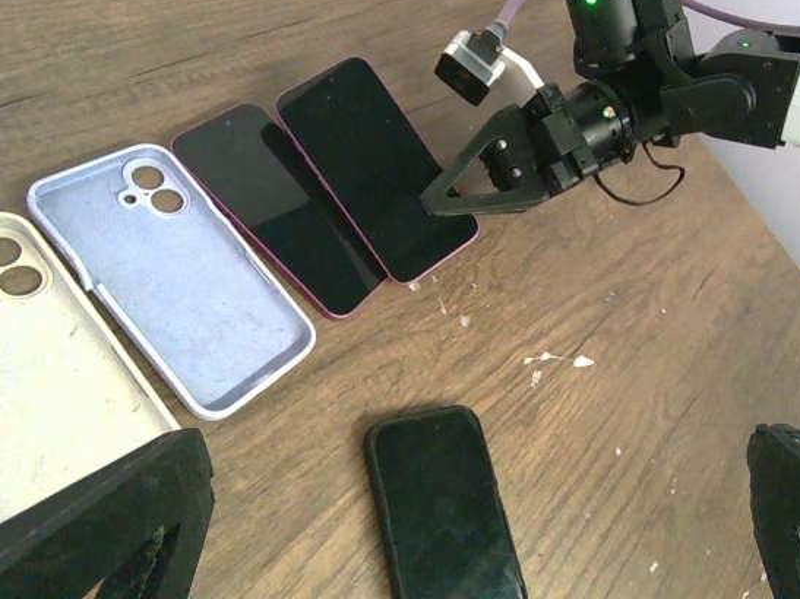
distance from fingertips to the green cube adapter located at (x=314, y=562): Not in this picture
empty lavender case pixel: (x=168, y=278)
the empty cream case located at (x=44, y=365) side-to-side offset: Left: 0.194 m
